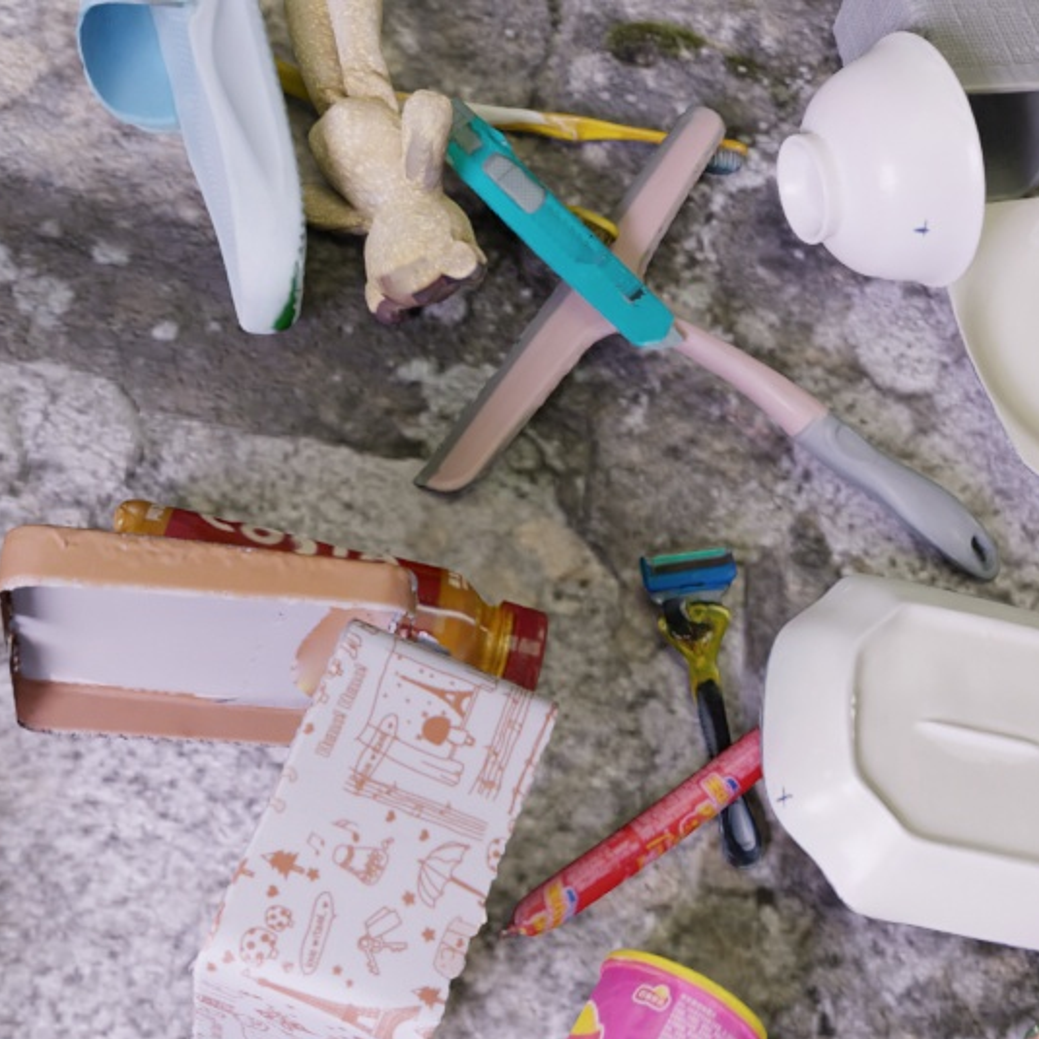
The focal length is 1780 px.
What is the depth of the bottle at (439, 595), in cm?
72.2
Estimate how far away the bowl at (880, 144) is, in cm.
83.6
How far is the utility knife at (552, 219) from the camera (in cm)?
80.2
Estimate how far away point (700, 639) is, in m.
0.764
